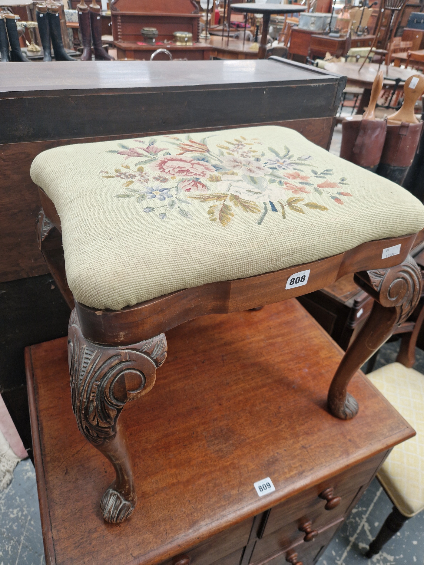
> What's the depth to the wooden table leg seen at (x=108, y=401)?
79.7 cm
